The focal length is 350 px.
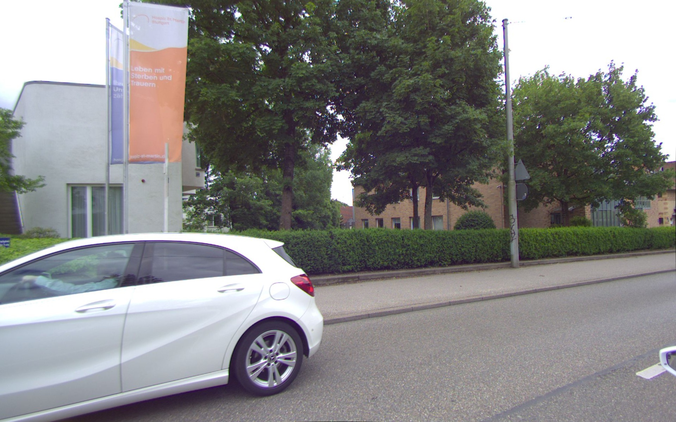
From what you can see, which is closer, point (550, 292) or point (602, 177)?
point (550, 292)

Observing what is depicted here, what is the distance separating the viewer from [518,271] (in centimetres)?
1134

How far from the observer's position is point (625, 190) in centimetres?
1967

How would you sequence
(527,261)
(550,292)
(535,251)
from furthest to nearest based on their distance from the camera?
(535,251) → (527,261) → (550,292)

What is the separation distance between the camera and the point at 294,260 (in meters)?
3.43

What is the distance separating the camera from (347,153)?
66.5 feet

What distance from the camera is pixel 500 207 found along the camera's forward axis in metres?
25.0

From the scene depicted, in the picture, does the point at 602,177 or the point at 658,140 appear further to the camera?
the point at 602,177

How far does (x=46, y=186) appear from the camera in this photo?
14779 millimetres

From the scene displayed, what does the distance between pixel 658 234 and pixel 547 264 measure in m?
13.8

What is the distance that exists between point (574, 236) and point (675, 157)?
5277 cm

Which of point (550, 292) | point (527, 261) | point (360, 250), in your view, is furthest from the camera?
point (527, 261)

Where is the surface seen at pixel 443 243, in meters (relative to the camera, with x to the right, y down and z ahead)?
(3.51, 0.97, 11.79)

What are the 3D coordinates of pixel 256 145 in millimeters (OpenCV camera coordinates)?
(-4032, -3126, 16649)

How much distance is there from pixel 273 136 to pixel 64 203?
9523 mm

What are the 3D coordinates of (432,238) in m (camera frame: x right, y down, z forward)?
(3.08, 0.82, 11.57)

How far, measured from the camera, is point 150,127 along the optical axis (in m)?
8.62

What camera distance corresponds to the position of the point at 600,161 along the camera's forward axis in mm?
19118

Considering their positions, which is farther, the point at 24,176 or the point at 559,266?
the point at 24,176

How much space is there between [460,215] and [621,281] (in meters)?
13.8

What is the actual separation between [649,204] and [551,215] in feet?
90.7

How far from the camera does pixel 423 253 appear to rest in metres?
11.3

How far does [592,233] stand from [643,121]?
8.58m
